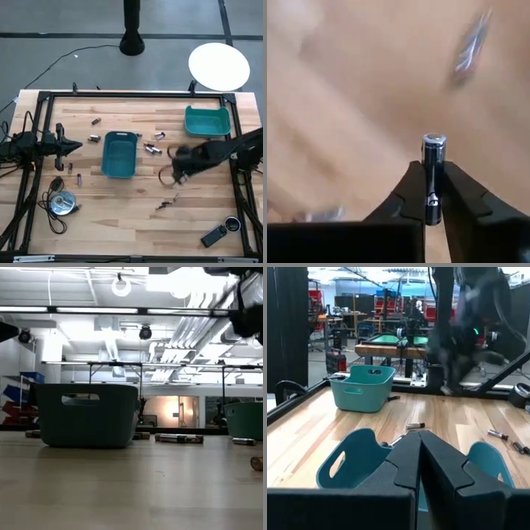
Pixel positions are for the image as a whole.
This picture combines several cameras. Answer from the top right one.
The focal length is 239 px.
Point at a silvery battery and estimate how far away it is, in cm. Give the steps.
Position in the image: (433, 149)
Opposite edges: (429, 225), (435, 134)
Size in pixels = √((435 − 429)² + (225 − 134)²) = 91 px
Physical size ≈ 3.7 cm
Depth = focal length × physical size ÷ size in pixels = 239 × 3.7 ÷ 91 = 9.7 cm
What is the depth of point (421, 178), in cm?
8.5
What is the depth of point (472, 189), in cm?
7.7
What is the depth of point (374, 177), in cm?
20.0
